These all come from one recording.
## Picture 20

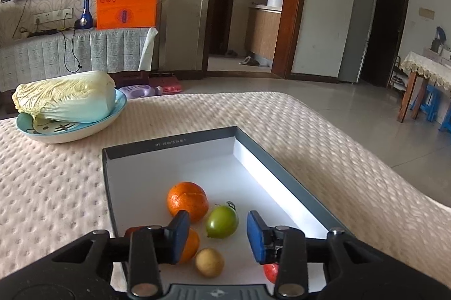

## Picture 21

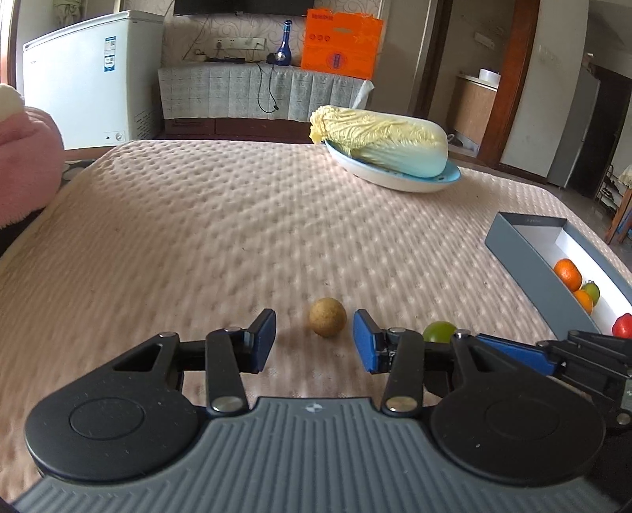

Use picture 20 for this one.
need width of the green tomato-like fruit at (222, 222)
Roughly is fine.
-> 3 cm
